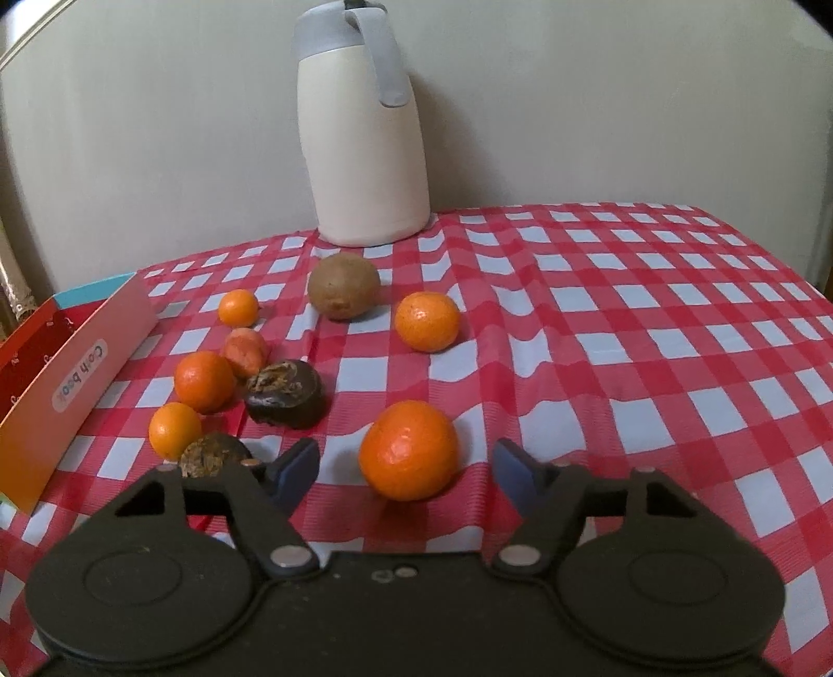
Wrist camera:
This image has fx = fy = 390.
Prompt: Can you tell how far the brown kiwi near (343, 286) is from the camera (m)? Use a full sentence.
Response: Along the camera's viewing axis, the brown kiwi near (343, 286) is 0.253 meters out.

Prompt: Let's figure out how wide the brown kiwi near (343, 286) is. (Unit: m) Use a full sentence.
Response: From the image, the width of the brown kiwi near (343, 286) is estimated at 0.052 meters.

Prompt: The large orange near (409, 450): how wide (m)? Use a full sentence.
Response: The large orange near (409, 450) has a width of 0.038 meters.

